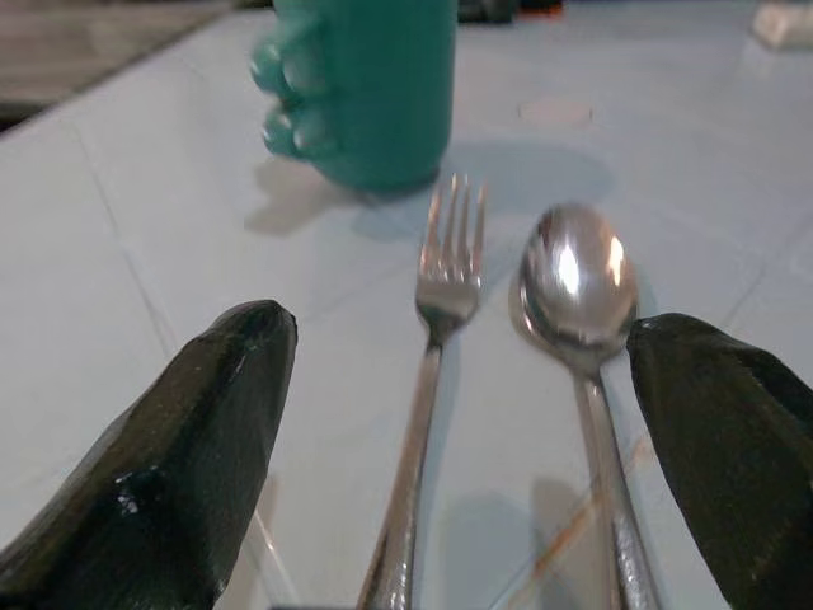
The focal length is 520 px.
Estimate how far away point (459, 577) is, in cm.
11.7
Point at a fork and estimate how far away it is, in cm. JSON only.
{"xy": [437, 285], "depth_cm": 19.6}
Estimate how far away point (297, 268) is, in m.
0.207
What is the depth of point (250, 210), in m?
0.241
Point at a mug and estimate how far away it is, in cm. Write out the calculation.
Pixel: (370, 90)
Edge pixels: (275, 97), (451, 97)
Apparent size = 451 - 275 = 176 px
Actual size ≈ 7.8 cm
Depth = focal length · actual size / apparent size = 520 · 7.8 / 176 = 23.0 cm
